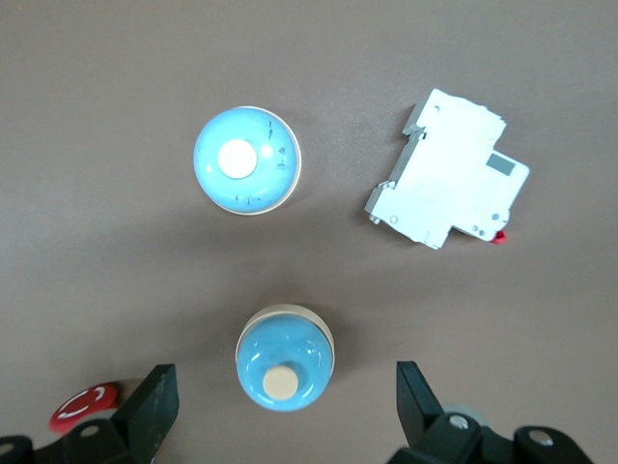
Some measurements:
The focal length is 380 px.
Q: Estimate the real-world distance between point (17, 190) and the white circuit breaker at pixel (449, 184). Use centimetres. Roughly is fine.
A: ~26 centimetres
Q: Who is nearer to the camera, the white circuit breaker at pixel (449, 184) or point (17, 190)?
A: That's the white circuit breaker at pixel (449, 184).
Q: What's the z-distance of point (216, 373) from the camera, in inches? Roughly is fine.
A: 10 inches, roughly.
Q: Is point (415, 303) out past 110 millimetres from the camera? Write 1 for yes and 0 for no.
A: 1
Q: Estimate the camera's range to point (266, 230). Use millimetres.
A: Estimated at 237 millimetres.
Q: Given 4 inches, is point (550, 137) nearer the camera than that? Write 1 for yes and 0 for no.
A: 0
